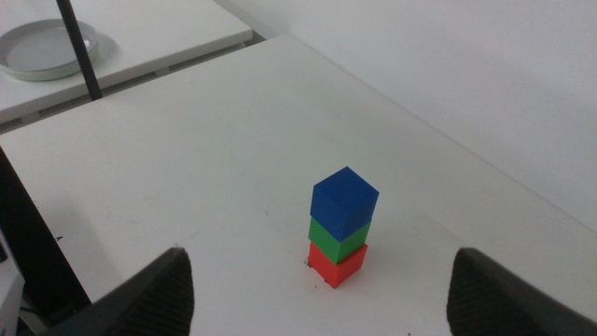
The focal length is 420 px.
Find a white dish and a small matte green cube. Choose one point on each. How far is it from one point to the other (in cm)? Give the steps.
White dish: at (38, 59), depth: about 79.1 cm
Small matte green cube: at (337, 250), depth: about 47.1 cm
Offset across the image: about 60.5 cm
Depth offset = 79.1 - 47.1 = 32.0 cm
Straight-line distance = sqrt(offset across the image^2 + depth offset^2) = sqrt(60.5^2 + 32.0^2) = 68.4 cm
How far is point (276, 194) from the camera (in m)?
0.626
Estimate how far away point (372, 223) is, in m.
0.605
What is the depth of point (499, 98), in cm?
64.0
